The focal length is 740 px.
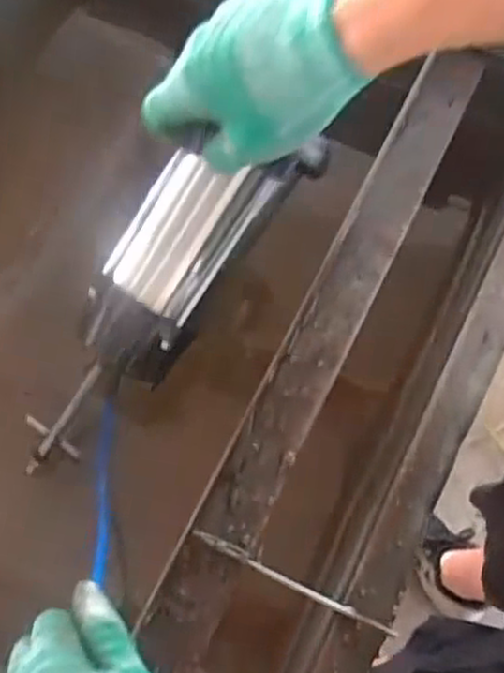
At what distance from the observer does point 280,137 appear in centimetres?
42.6

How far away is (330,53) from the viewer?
0.394 m

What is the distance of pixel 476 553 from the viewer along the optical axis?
1.175m

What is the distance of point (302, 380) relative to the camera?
56.9cm

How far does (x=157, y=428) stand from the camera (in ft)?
2.472

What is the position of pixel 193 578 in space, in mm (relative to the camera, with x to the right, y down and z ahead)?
(-43, 170, 514)

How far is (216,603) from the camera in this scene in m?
0.508

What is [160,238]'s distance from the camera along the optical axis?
54.8 cm

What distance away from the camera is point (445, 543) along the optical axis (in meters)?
1.207

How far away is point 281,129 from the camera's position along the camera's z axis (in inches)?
16.53
